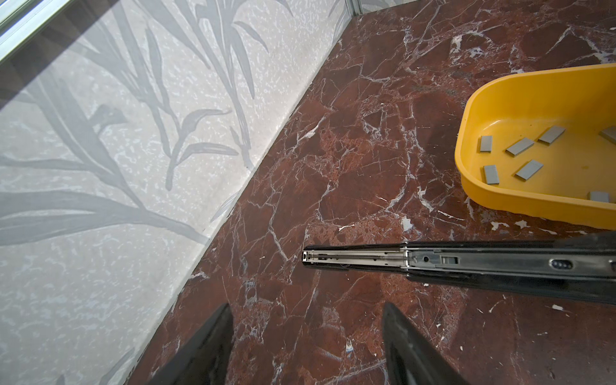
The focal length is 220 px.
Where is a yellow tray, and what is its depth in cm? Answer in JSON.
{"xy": [523, 103], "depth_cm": 29.0}
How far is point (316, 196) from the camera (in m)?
0.416
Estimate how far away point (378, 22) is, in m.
0.600
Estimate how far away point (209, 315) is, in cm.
40.4
